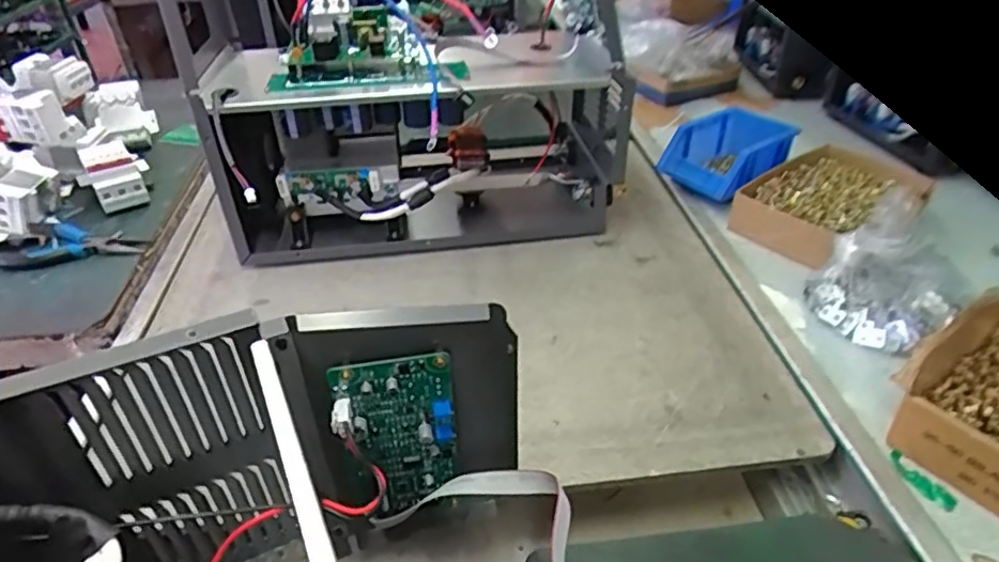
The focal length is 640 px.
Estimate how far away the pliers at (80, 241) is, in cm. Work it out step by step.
Edge pixels: (31, 247), (148, 246)
Actual span across the line of sight ≈ 13.7 cm
Span in the image = √((148 − 31)² + (247 − 246)²) = 117 px
Distance from the camera = focal length × actual span ÷ span in the image = 640 × 13.7 ÷ 117 = 74.9 cm
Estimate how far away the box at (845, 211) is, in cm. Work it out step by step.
Edge pixels: (727, 227), (934, 180)
Actual span across the line of sight ≈ 25.0 cm
Span in the image = √((934 − 727)² + (227 − 180)²) = 212 px
Distance from the camera = focal length × actual span ÷ span in the image = 640 × 25.0 ÷ 212 = 75.5 cm
